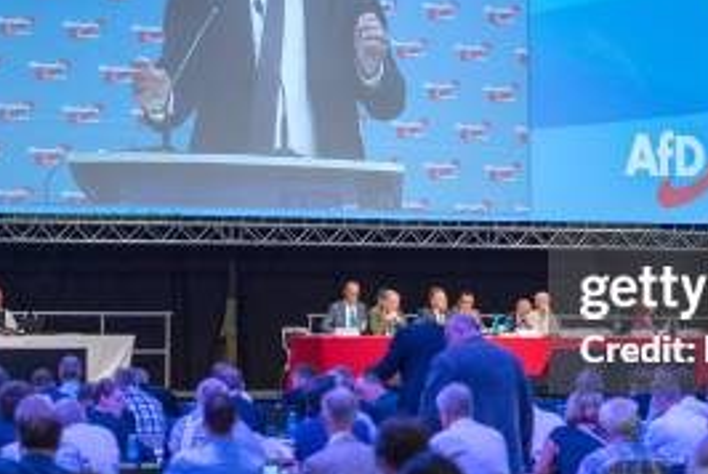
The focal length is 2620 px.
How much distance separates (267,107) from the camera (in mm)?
21132

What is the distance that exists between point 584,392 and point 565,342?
7.69 m

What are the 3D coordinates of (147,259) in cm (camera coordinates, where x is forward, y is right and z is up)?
(2242, -176, -19)

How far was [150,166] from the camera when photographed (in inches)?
817

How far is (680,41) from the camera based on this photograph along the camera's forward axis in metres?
22.9

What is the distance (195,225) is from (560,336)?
317cm

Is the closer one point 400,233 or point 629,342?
point 629,342

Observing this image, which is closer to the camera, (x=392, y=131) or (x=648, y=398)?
(x=648, y=398)

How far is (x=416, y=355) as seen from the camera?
43.2 ft

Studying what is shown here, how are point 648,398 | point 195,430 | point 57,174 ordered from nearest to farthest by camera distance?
1. point 195,430
2. point 648,398
3. point 57,174

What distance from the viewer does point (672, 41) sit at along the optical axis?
22.9 metres

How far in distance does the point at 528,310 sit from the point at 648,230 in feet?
4.62

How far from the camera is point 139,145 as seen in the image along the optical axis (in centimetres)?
2076

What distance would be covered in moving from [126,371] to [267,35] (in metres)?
6.47

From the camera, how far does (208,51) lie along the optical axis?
2101cm

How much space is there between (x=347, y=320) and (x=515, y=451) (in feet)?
30.3

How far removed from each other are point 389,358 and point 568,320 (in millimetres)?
7507

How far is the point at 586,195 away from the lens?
22.5 meters

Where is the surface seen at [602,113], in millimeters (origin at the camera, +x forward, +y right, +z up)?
(22612, 2153, 1070)

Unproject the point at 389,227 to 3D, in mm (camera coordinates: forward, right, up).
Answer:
(22044, 302, 78)

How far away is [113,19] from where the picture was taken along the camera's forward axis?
68.1 feet

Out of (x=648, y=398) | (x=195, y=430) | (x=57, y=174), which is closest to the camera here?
(x=195, y=430)

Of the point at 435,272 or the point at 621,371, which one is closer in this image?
the point at 621,371
